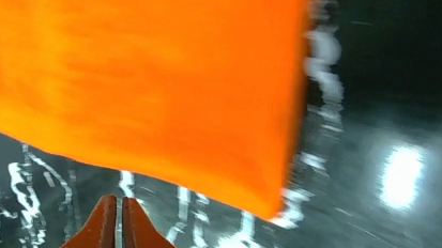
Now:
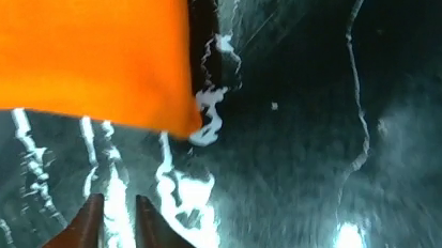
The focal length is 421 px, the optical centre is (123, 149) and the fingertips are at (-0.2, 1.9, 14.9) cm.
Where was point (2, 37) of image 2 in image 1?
[141, 124]
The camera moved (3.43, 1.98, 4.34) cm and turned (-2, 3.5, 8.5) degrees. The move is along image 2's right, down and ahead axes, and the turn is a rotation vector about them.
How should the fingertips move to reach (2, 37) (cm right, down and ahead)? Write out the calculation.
Same point in image 1: (141, 124)
Lens distortion: small
Corrected for the turn = (141, 124) rotated by (2, -3.5, -8.5) degrees = (110, 109)
Parallax in x = 110 - 2 = 108 px
Pixels from centre = 110 - 123 = -13 px
Depth = (focal length * move right - pixels from centre * move ahead) / parallax = (421 * 3.43 - (-13) * 4.34) / 108 = (1444.03 - (-56.42)) / 108 = 1500.45 / 108 = 13.9 cm
Right of the camera = (x - centre x) * depth / focal length = (2 - 123) * 13.9 / 421 = -4.0 cm
Down from the camera = (y - centre y) * depth / focal length = (37 - 149) * 13.9 / 421 = -3.7 cm
From the fingertips = (right, down, depth) - fingertips = (-4.0, -3.7, 13.9) - (-0.2, 1.9, 14.9) = (-3.8, -5.6, -1.0) cm
Between the fingers? no
